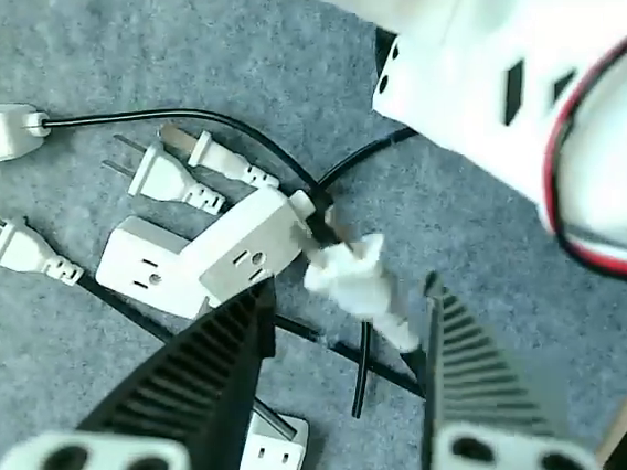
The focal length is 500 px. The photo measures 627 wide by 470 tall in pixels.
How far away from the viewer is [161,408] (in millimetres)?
88

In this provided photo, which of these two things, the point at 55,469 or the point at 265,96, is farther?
the point at 265,96

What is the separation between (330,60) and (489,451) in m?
0.164

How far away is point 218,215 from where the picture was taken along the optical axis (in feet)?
0.743

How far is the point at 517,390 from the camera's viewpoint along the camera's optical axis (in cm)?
9.1

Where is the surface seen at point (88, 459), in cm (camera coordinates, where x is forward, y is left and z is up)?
(7.4, 3.3, -3.3)

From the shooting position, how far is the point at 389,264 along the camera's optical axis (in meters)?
0.227

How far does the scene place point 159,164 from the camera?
0.726 ft

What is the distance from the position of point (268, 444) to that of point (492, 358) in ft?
0.623

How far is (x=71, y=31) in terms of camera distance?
0.690 ft

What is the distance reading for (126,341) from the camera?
255 millimetres

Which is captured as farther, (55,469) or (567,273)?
(567,273)

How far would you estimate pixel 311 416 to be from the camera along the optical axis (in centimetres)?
25.6

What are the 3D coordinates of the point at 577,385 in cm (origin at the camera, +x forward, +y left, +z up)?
(23.6, -12.3, -7.0)

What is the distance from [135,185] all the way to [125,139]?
0.021 m

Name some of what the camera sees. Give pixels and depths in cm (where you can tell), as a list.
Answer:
- corded white outlet socket [245,249]: 20.4 cm
- two-prong plug [165,175]: 22.0 cm
- white plug [368,289]

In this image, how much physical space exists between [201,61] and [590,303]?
0.198 metres

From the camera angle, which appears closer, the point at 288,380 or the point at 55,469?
the point at 55,469
